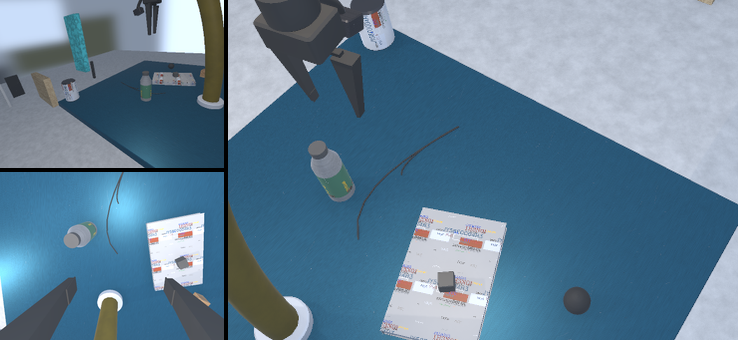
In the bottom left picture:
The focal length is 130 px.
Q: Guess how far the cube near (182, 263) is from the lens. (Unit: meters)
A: Roughly 0.347 meters.
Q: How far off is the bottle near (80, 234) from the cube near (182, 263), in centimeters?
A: roughly 28.5 centimeters
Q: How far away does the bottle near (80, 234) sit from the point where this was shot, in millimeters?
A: 265 millimeters from the camera.
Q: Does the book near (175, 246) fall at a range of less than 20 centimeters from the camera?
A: No
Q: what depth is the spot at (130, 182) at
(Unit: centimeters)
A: Roughly 32.8 centimeters.
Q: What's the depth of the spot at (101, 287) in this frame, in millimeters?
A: I'd estimate 449 millimeters.
